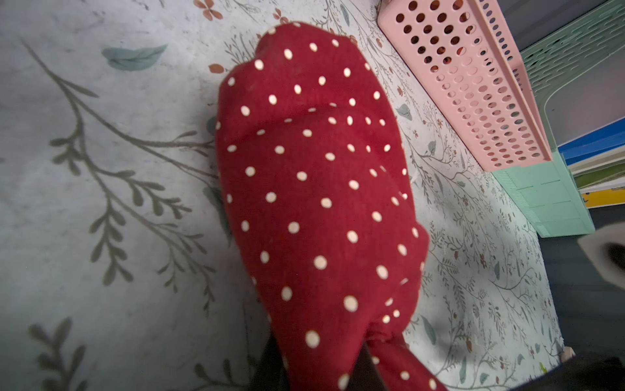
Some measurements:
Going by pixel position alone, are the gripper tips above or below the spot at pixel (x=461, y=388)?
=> Above.
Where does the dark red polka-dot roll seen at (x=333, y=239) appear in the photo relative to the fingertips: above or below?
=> Above.
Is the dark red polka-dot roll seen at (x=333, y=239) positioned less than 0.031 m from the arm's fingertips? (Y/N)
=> N.
